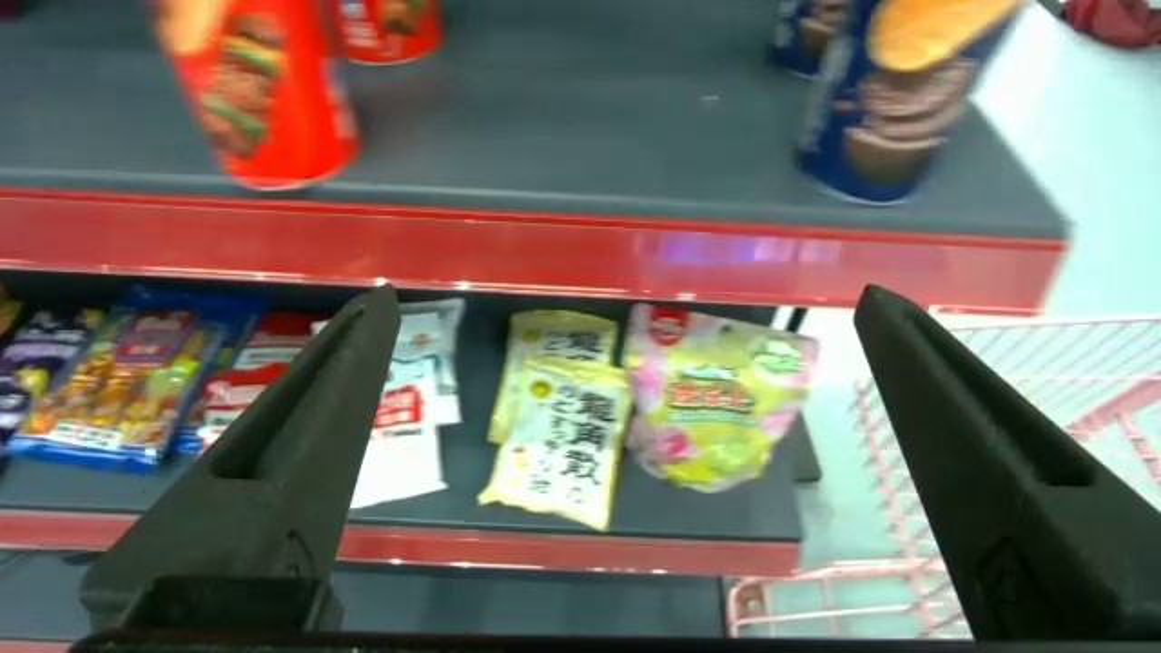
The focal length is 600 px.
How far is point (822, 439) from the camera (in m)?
1.207
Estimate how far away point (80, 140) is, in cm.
31.2
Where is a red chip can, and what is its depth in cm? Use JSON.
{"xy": [389, 28], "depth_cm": 36.4}
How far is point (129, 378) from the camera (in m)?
0.681
